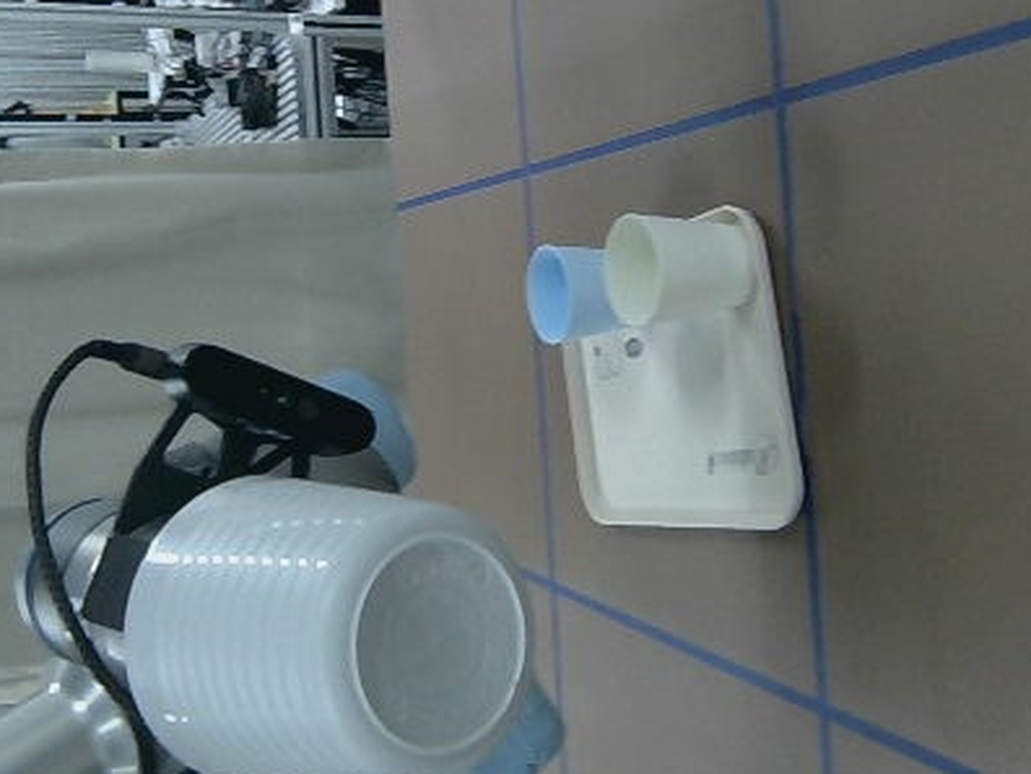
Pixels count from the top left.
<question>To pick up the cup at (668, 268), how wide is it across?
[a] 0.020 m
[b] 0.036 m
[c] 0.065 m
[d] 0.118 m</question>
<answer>[c] 0.065 m</answer>
